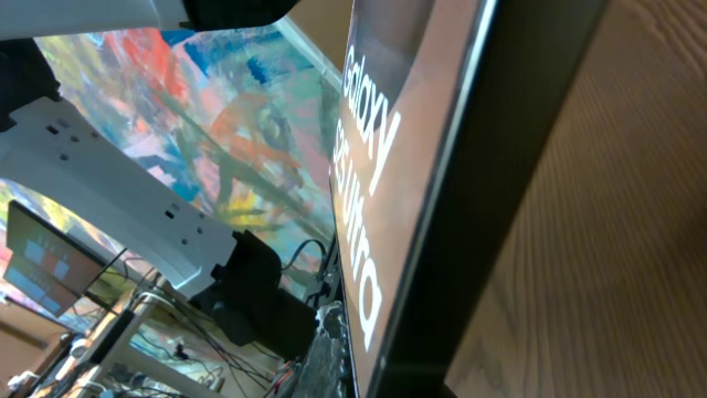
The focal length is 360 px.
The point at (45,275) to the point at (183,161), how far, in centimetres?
115.8 centimetres
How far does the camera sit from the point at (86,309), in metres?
2.296 metres
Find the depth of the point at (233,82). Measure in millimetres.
937 millimetres
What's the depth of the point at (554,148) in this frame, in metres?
0.378 metres
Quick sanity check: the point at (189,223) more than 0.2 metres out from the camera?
yes
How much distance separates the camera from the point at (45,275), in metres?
1.714 metres
